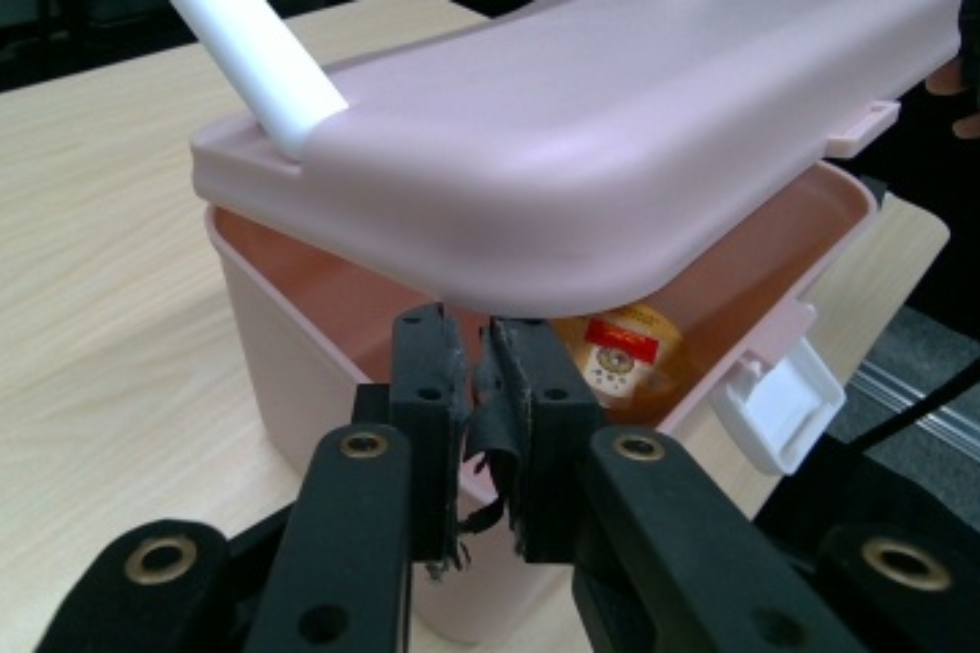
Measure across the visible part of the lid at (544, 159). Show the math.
Actual size ≈ 17.2 cm
Opposite edges: (194, 159), (818, 159)
Apparent size = 818 − 194 = 624 px
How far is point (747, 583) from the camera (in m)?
0.05
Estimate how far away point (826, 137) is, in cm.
14.7
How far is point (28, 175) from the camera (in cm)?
41.0
